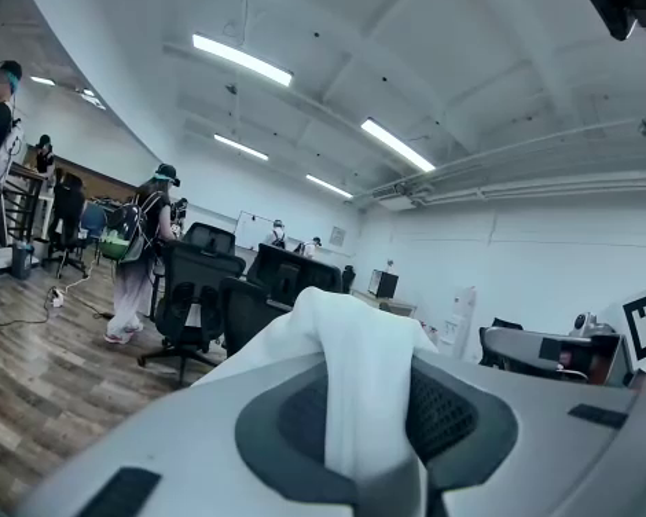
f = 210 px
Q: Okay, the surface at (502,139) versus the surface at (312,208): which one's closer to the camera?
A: surface at (502,139)
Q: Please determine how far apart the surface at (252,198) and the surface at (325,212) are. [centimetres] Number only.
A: 223
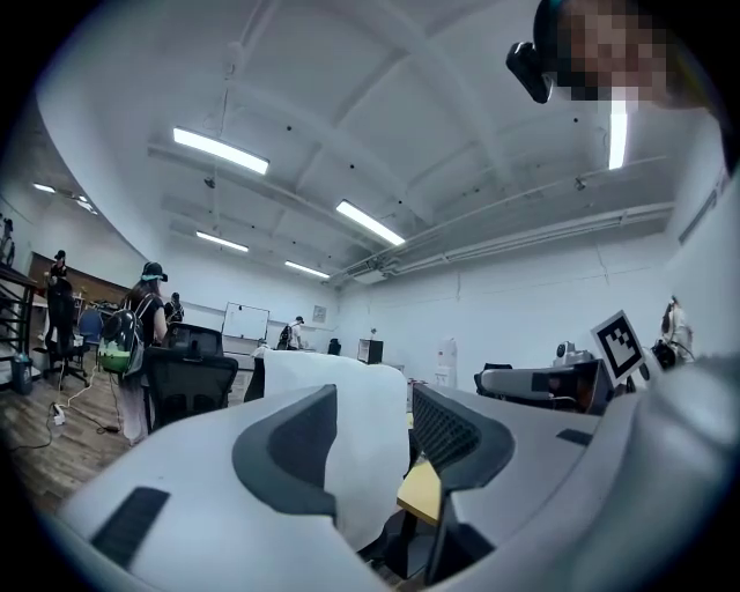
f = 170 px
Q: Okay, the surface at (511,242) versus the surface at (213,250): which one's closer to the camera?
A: surface at (511,242)
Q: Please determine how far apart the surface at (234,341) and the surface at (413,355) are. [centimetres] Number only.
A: 496
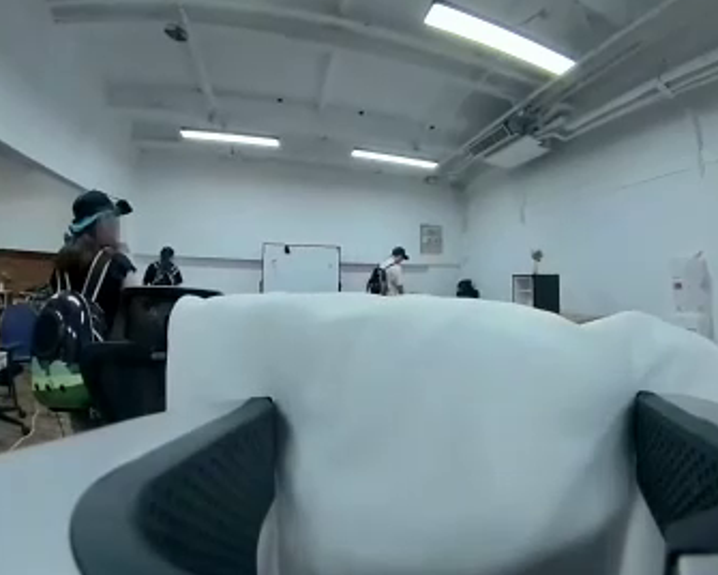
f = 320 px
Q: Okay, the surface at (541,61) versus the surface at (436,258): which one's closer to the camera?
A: surface at (541,61)
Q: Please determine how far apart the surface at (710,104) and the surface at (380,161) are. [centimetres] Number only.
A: 491
